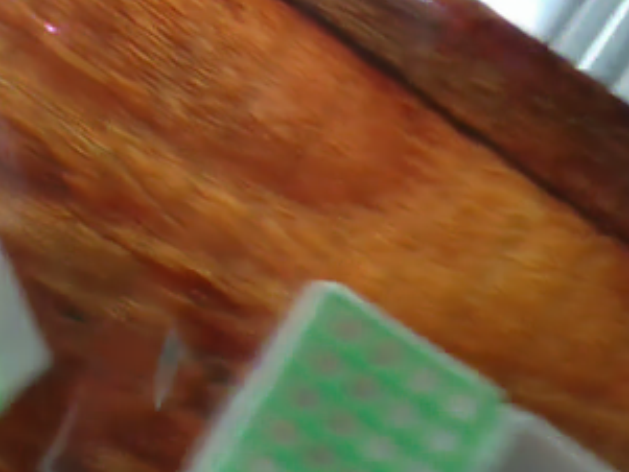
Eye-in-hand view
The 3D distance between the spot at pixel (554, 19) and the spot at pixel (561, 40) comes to 1.2 cm.
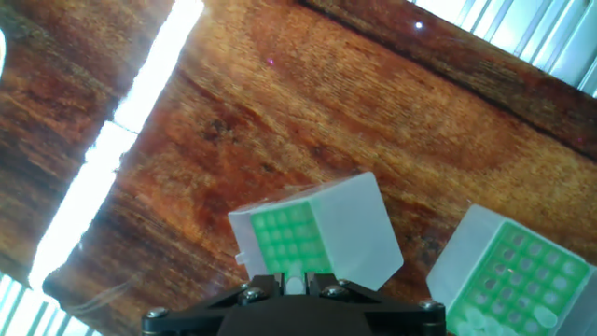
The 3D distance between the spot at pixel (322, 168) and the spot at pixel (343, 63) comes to 13.8 cm.
